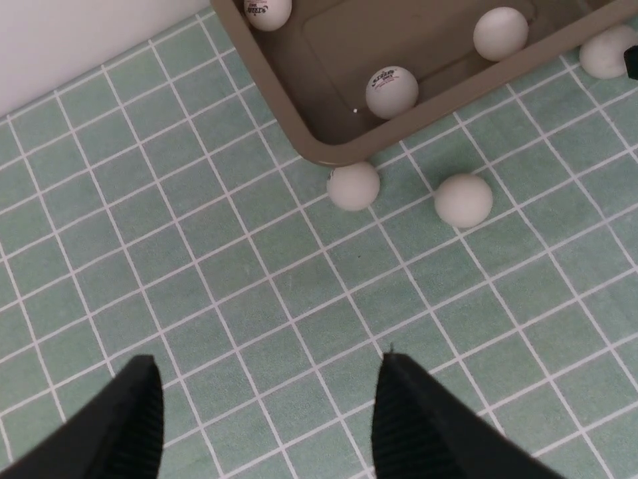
Any idea how wide the straddled table tennis ball at x=462, y=195 is?
4.0 centimetres

Tell me how far into the scene the straddled table tennis ball at x=462, y=195 sits, measured from the camera.
43.0 centimetres

